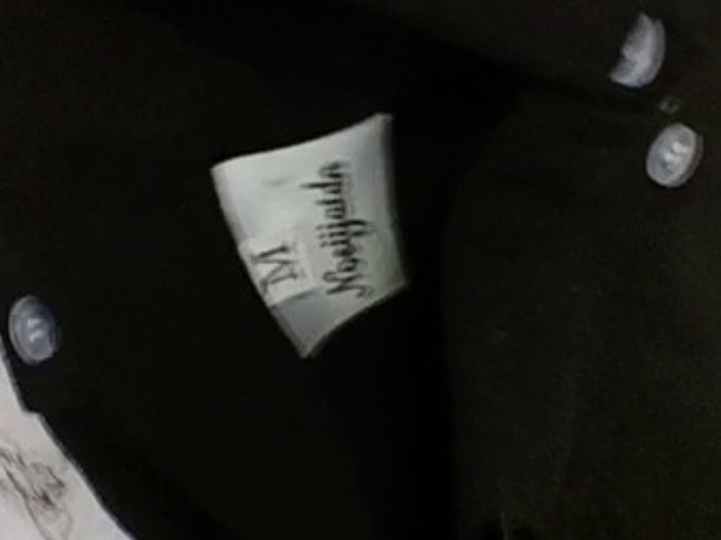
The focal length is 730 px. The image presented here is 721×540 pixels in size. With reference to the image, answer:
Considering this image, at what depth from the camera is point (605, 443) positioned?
0.457ft

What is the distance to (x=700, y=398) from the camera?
0.467 feet

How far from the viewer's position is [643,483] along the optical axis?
0.452 feet

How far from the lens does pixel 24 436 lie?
0.146 m

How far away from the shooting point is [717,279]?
0.148m

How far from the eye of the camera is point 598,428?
0.140 m

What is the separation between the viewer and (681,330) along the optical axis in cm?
14.5

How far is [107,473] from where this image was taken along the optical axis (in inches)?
5.41

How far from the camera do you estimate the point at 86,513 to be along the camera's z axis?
14.4cm
